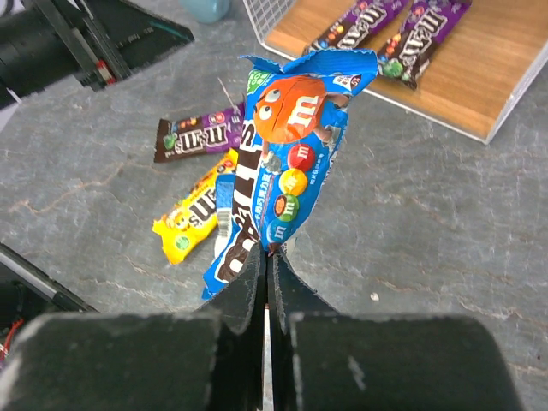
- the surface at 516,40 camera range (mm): 339
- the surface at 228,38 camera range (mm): 473
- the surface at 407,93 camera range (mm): 353
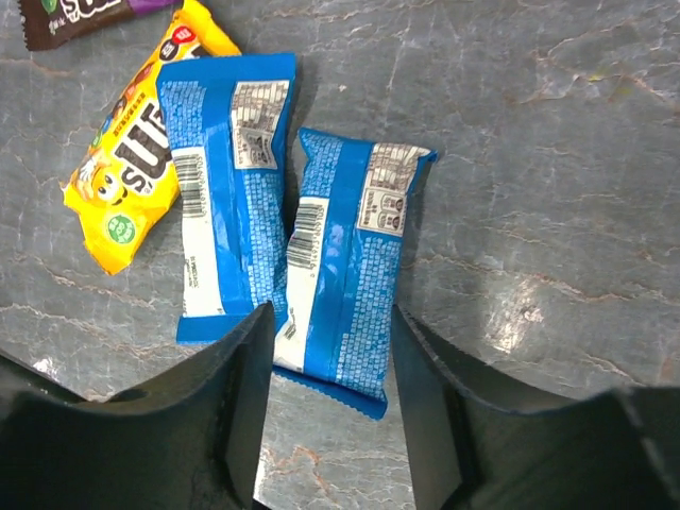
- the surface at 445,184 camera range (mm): 187
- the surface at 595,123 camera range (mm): 169
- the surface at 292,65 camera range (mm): 186
